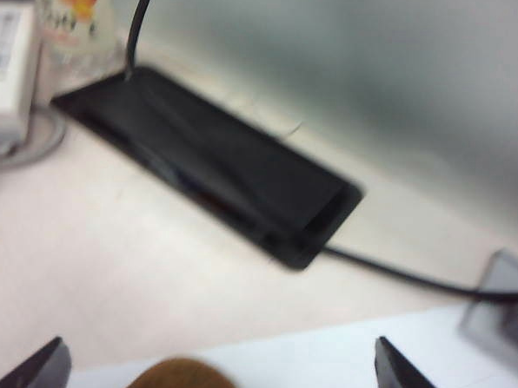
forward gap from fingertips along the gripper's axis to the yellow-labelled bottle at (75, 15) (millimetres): 301
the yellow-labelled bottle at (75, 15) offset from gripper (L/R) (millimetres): left: 153
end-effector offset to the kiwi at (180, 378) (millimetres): left: 24; down: 72; forward: 36
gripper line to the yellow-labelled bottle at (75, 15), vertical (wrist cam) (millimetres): up: 30
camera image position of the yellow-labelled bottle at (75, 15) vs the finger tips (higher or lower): higher
